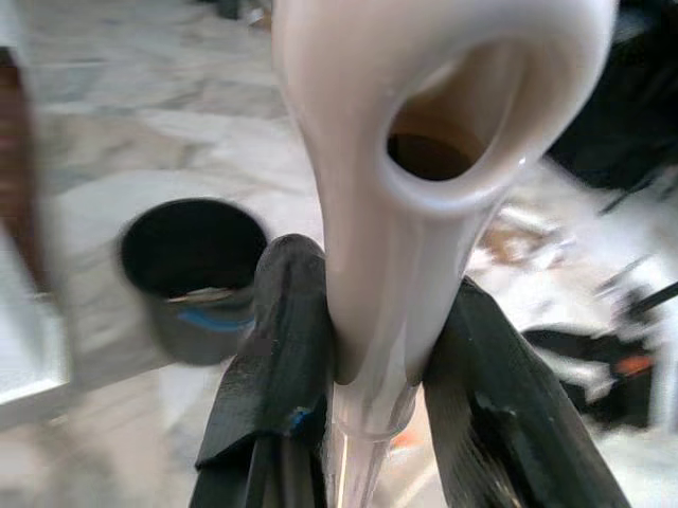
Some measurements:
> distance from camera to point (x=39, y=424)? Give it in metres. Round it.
Looks like 0.83 metres.
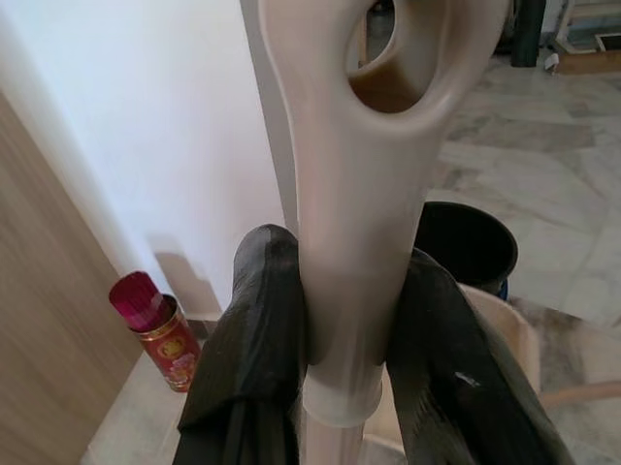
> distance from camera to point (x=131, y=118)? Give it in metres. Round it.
Looks like 0.69 metres.
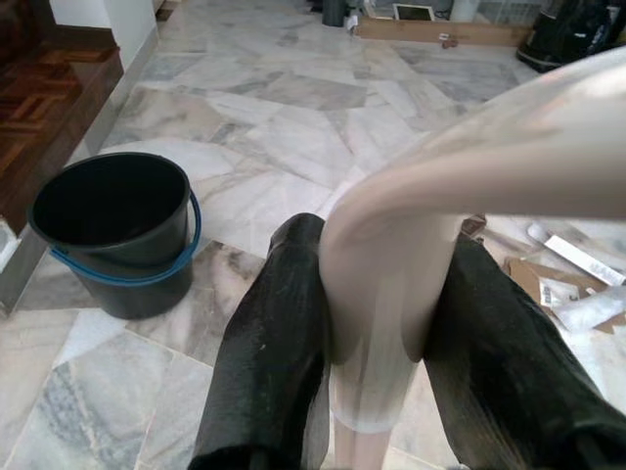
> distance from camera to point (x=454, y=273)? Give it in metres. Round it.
Looks like 0.07 metres.
